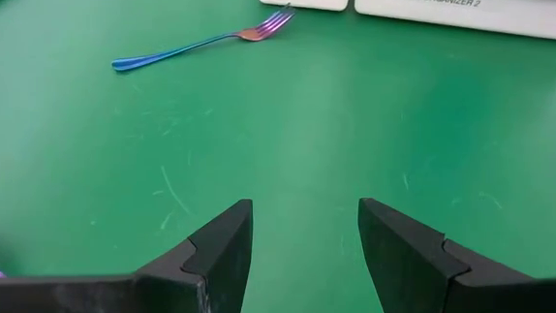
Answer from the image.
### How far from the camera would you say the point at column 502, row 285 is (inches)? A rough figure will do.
Close to 2in.

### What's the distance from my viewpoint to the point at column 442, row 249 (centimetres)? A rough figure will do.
Close to 7cm.

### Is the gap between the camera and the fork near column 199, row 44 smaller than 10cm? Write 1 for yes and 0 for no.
0

